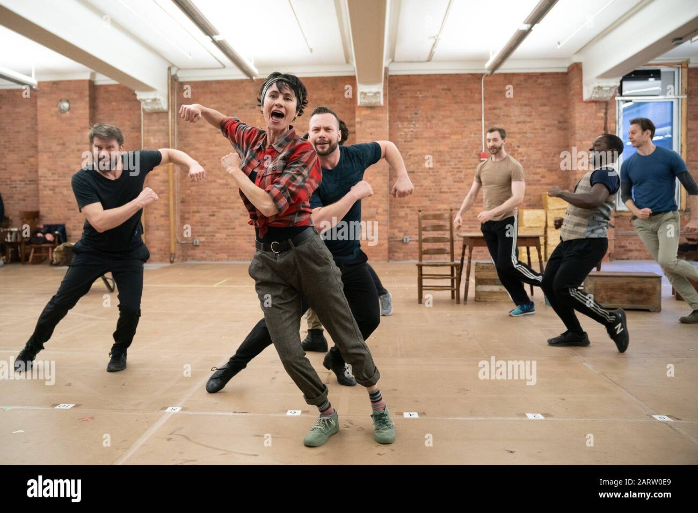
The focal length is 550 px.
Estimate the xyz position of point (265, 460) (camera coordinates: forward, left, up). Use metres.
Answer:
(2.26, 0.35, -0.84)

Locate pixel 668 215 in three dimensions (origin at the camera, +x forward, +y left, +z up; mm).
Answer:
(5168, -3018, 388)

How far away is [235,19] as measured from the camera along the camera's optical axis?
932 cm

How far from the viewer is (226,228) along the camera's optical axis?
495 inches

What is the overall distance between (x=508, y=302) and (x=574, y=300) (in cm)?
248

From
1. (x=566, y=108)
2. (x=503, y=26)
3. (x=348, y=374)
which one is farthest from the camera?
(x=566, y=108)

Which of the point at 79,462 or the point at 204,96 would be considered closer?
the point at 79,462

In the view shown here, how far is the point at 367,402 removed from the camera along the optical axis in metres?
3.03

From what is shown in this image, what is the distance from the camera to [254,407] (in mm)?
2949

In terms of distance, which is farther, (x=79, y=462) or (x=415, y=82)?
(x=415, y=82)

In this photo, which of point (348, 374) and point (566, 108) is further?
point (566, 108)

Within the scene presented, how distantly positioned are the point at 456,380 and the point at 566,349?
1294 millimetres

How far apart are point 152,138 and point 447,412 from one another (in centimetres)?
1104

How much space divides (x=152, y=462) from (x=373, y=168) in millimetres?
10098

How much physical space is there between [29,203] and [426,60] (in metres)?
9.84

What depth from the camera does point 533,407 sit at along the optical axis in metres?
2.92

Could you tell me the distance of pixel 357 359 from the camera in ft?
7.76

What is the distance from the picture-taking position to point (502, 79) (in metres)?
12.0

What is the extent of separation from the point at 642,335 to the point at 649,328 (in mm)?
328

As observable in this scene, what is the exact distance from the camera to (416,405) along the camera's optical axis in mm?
2984

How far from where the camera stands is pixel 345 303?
236 cm

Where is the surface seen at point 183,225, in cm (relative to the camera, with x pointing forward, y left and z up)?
(1262, 382, 73)
